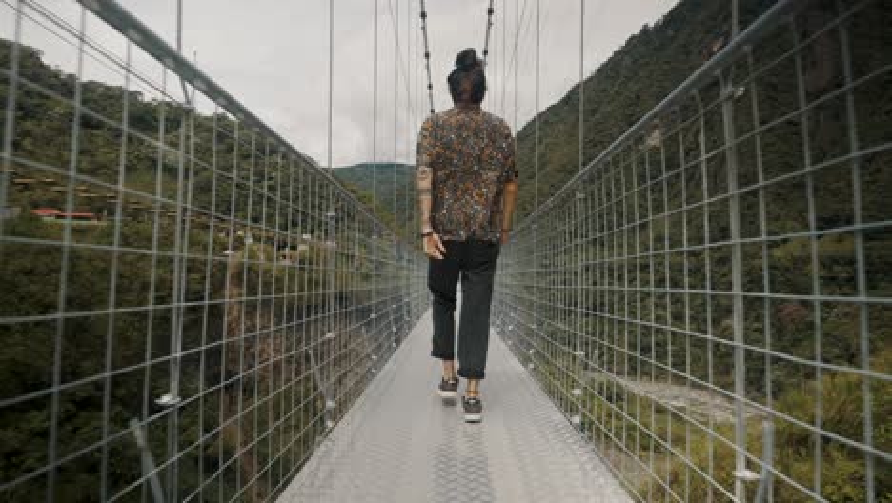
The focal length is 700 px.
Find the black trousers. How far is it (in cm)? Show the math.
Pixel: (471, 303)
Edges: (462, 376), (466, 241)
Span in the image = √((466 - 462)² + (376 - 241)²) = 135 px
Real span ≈ 67.0 cm
Depth = focal length × real span / span in the image = 700 × 67.0 / 135 = 347.4 cm
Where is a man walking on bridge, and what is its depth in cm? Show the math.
Pixel: (466, 225)
Edges: (466, 420), (469, 50)
Span in the image = √((469 - 466)² + (420 - 50)²) = 370 px
Real span ≈ 180.6 cm
Depth = focal length × real span / span in the image = 700 × 180.6 / 370 = 341.7 cm
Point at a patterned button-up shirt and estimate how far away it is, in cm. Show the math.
Pixel: (467, 172)
Edges: (466, 107), (469, 237)
Span in the image = √((469 - 466)² + (237 - 107)²) = 130 px
Real span ≈ 63.0 cm
Depth = focal length × real span / span in the image = 700 × 63.0 / 130 = 339.2 cm
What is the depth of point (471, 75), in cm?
348.1
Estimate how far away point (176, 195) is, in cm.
182.1
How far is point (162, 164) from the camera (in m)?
1.802
